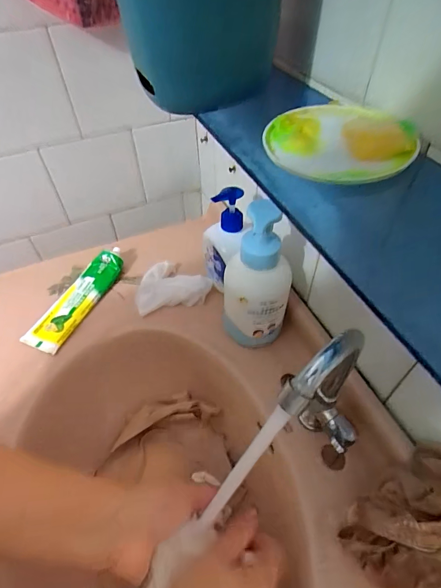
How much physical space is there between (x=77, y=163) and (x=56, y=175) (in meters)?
0.04

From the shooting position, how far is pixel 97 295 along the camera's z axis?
52.6 cm

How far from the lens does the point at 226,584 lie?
297 mm

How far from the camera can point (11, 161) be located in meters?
0.55

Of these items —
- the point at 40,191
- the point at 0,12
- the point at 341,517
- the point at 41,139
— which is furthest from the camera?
the point at 40,191

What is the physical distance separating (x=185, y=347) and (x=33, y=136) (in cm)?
39.1

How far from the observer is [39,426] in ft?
1.47

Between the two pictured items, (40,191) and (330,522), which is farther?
(40,191)

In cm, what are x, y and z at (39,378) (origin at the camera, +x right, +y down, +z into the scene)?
(-23.5, 11.0, 45.8)

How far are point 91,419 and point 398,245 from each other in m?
0.42

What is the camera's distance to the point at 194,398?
0.49 metres

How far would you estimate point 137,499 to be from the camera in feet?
0.97

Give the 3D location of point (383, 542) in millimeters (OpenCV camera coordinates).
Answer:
(139, 212, 300)

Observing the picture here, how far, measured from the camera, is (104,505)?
282mm

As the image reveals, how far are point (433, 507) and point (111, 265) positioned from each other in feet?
1.60

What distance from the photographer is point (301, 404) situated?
0.799ft

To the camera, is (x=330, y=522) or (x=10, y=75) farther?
(x=10, y=75)

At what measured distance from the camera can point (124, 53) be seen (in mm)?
487

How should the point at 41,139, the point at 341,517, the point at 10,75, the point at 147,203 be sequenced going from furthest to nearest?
the point at 147,203 > the point at 41,139 > the point at 10,75 > the point at 341,517

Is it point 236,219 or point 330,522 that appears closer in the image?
point 330,522

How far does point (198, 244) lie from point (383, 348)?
396mm

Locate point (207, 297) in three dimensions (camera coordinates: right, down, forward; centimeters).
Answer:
(-1.9, 0.6, 52.9)

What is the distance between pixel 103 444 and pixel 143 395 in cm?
8.0
